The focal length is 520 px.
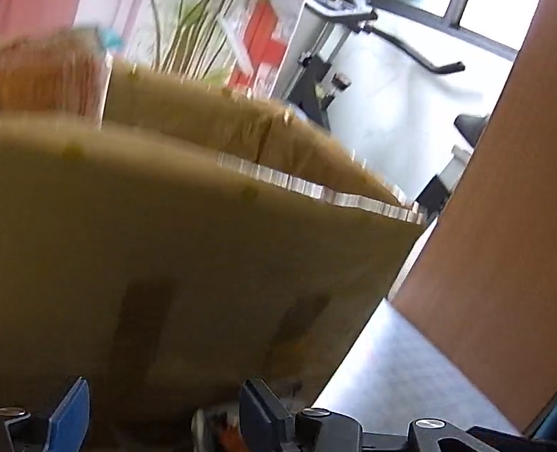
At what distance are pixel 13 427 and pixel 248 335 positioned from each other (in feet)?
0.773

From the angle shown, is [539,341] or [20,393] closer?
[20,393]

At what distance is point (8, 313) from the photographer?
0.753ft

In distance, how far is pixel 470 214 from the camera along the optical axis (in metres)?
0.733

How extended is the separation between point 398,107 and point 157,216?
1.481 m

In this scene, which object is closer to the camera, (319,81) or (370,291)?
(370,291)

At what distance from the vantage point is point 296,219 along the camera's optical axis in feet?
0.941

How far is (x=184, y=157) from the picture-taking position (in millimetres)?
241

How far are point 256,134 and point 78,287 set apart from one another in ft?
0.911

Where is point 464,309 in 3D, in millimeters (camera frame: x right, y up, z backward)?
(273, -114, -721)

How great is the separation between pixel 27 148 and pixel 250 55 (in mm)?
638

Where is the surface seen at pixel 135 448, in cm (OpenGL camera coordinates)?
(-9.3, -15.2, -32.4)

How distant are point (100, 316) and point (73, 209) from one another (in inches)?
2.61

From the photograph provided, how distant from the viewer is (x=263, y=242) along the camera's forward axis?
28.4 cm

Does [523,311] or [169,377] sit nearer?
[169,377]

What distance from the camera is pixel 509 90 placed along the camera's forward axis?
0.693m

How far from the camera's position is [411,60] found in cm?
156.0

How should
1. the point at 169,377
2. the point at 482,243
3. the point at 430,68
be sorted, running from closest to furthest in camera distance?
1. the point at 169,377
2. the point at 482,243
3. the point at 430,68

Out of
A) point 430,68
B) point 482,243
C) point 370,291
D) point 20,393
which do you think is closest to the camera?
point 20,393

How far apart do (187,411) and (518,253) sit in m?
0.521

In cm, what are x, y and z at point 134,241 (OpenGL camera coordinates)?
(-6.9, -0.7, -24.5)

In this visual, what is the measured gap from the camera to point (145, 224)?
242mm

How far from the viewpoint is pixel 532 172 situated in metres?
0.659
